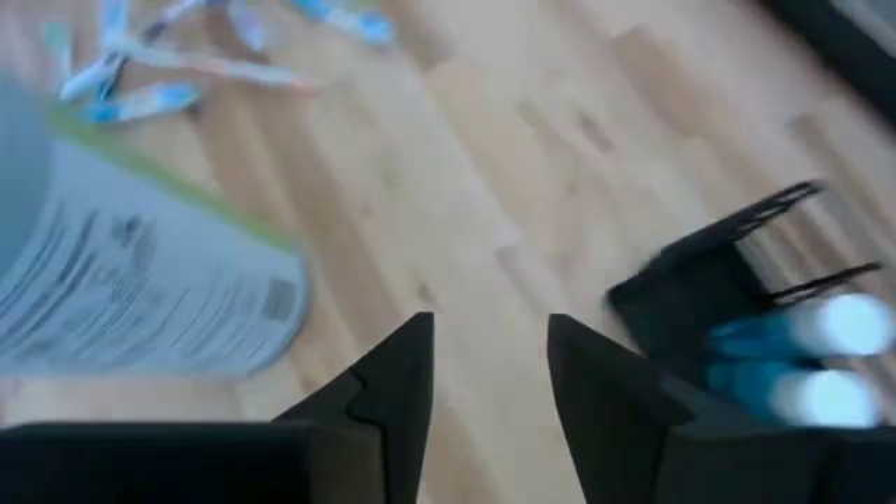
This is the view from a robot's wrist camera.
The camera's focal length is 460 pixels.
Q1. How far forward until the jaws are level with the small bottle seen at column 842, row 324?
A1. 2.0 inches

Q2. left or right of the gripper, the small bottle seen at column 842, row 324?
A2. right

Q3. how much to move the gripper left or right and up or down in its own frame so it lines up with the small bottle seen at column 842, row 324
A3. right by 5.3 inches / down by 1.1 inches

